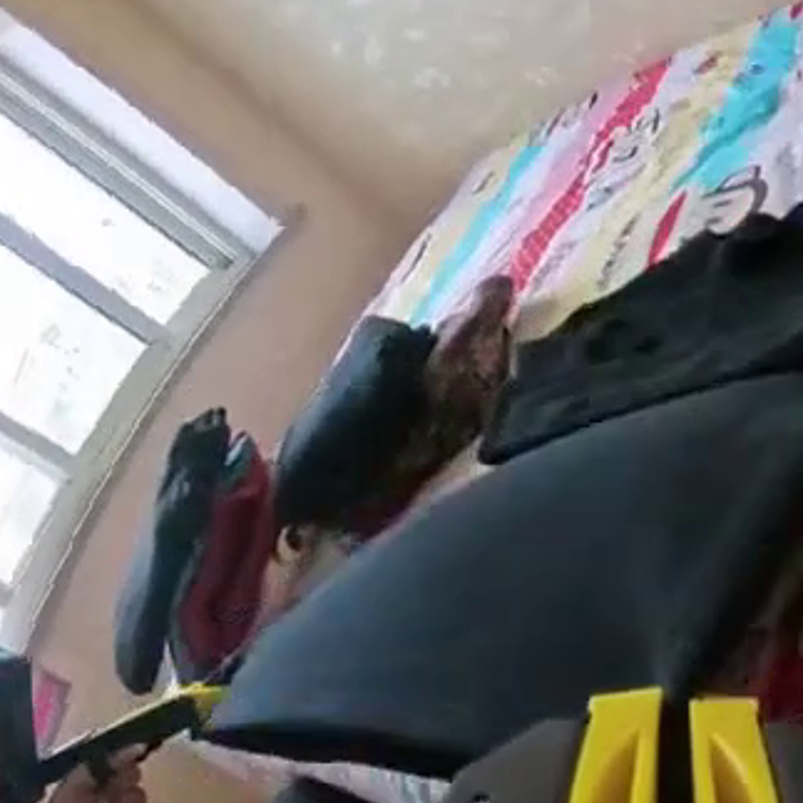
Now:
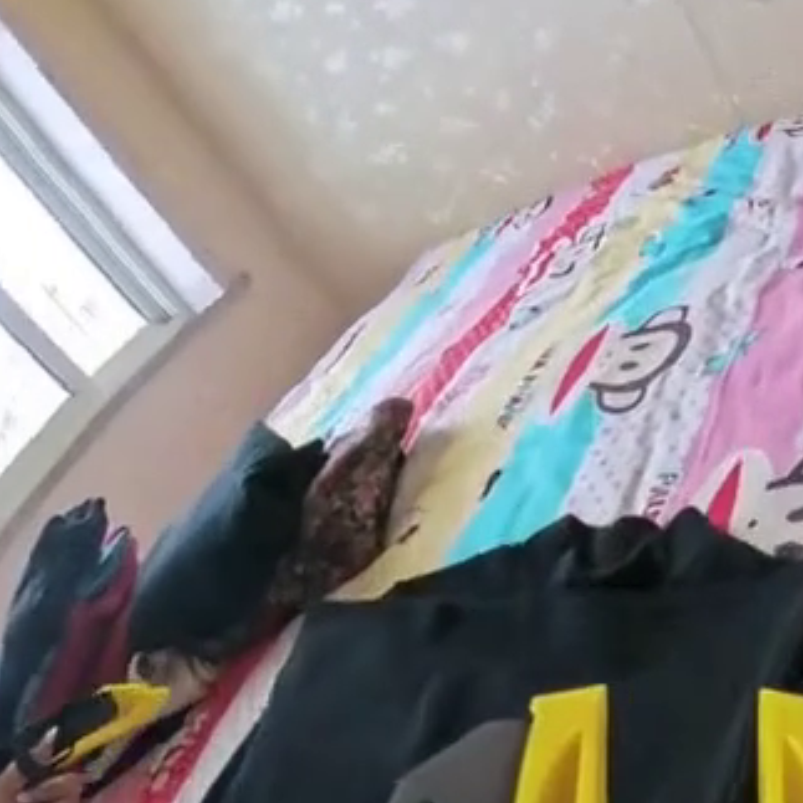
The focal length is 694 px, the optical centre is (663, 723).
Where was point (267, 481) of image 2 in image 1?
[395, 354]
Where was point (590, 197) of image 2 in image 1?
[636, 88]
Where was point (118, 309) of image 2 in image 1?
[179, 261]
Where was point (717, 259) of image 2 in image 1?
[777, 125]
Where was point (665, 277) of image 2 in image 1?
[730, 145]
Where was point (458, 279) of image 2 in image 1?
[517, 180]
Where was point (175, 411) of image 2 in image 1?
[254, 344]
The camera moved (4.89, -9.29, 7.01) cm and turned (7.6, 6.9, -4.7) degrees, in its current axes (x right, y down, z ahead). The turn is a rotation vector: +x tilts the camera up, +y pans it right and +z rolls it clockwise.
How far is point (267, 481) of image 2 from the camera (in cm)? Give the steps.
Match in image 1: (395, 354)
Lens distortion: too large to triangulate
Estimated depth: about 56.7 cm
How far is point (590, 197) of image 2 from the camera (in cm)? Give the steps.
Match in image 1: (636, 88)
Lens distortion: too large to triangulate
Estimated depth: about 108.5 cm
